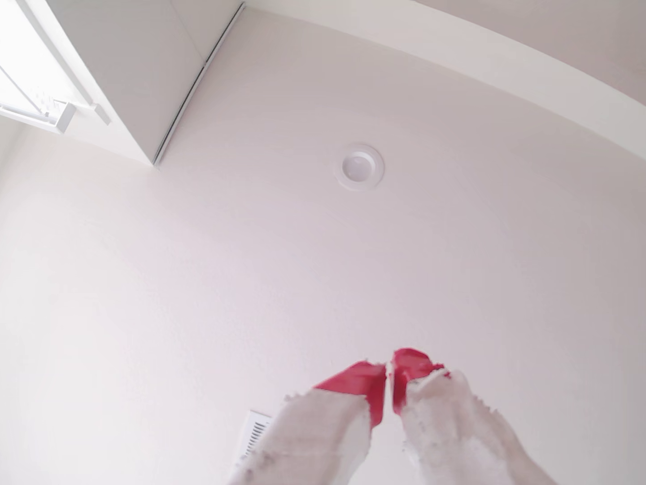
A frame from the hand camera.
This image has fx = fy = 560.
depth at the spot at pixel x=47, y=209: 20.7 inches
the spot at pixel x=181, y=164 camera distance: 21.1 inches
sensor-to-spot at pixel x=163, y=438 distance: 18.6 inches
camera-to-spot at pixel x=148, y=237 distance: 20.4 inches
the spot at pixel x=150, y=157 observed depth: 20.4 inches
